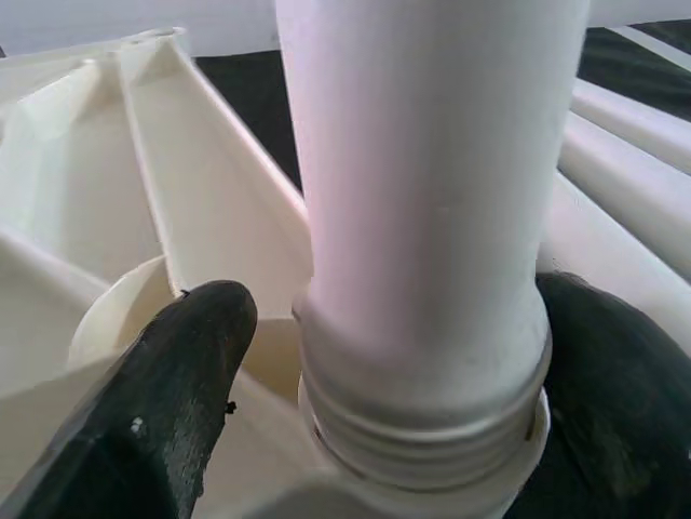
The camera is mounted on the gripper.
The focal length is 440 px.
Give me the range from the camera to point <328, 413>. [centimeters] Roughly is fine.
About 7 cm.
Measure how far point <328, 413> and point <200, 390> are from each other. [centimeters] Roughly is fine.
About 2 cm apart.
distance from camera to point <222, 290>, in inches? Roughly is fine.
3 in or so.
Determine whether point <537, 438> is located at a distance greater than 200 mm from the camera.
nope
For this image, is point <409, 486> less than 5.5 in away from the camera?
yep
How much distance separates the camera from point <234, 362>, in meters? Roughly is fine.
I'd estimate 0.08 m.
